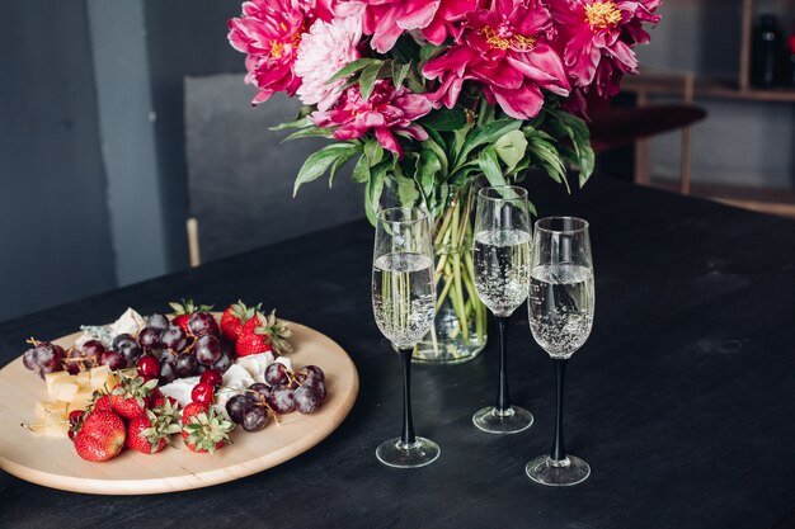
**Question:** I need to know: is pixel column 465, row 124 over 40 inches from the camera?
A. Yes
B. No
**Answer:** A. Yes

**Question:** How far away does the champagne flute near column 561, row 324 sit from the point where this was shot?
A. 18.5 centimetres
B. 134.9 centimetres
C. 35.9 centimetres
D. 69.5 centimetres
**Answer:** B. 134.9 centimetres

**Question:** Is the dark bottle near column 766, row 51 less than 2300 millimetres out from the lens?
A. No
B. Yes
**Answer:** A. No

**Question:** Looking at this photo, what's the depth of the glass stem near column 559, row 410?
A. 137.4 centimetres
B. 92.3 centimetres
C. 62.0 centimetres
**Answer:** A. 137.4 centimetres

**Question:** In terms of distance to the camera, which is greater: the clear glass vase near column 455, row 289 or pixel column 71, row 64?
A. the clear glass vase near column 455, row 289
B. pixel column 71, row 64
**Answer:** B. pixel column 71, row 64

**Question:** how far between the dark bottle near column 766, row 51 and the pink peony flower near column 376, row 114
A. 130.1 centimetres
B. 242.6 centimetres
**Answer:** B. 242.6 centimetres

